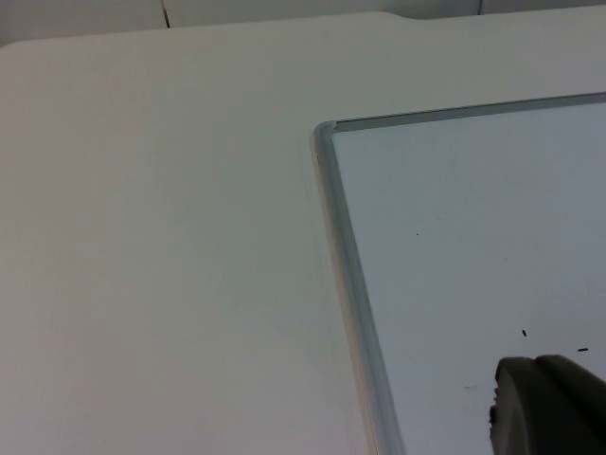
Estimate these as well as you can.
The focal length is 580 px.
Question: need distance the spot at column 428, row 131 to the spot at column 305, row 402
I need it in cm.
Answer: 31.2 centimeters

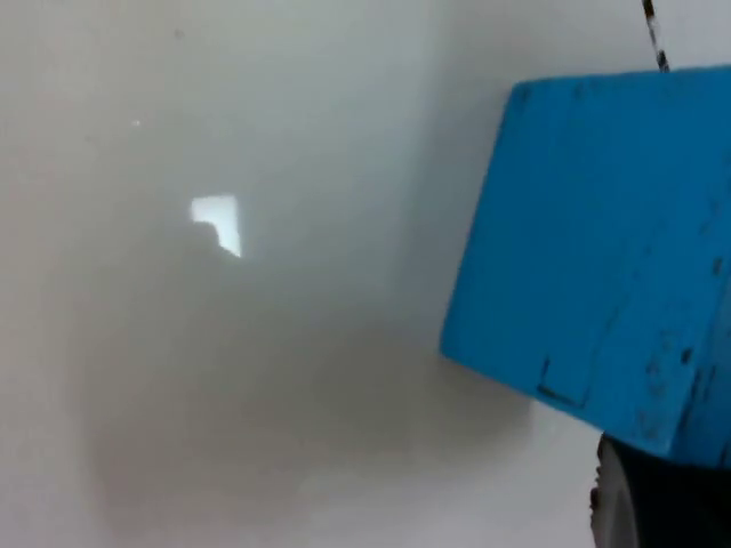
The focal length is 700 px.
Question: need distance the spot at column 187, row 435 to the spot at column 289, row 303
I need it in cm.
Answer: 2.8 centimeters

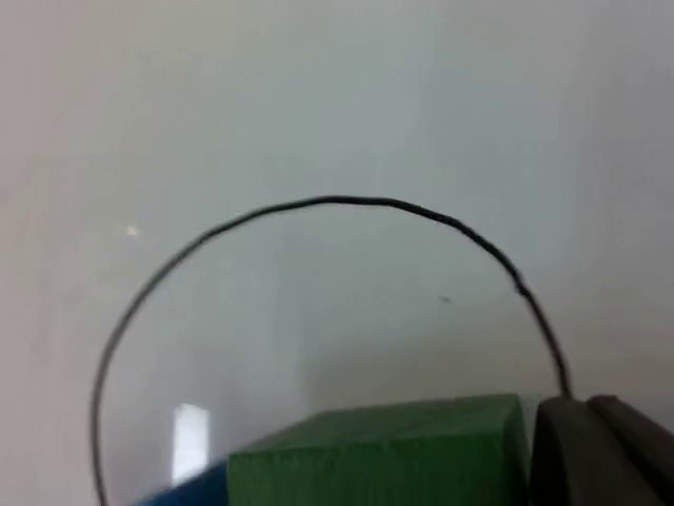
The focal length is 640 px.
Question: need distance the spot at column 94, row 475 to the spot at column 494, row 92
I need it in cm.
Answer: 15.2 centimeters

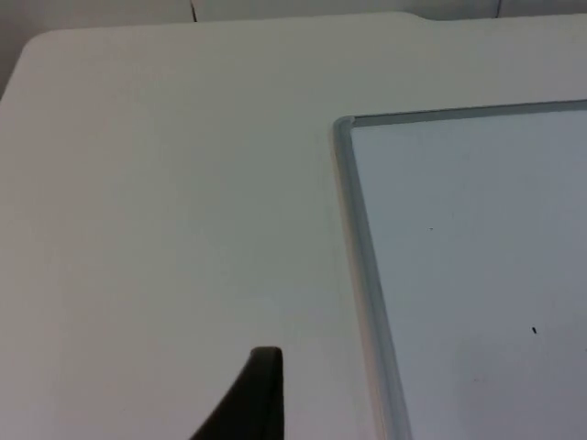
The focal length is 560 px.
Question: need distance the spot at column 38, row 29 to the spot at column 172, row 267
I need it in cm.
Answer: 42.3 centimeters

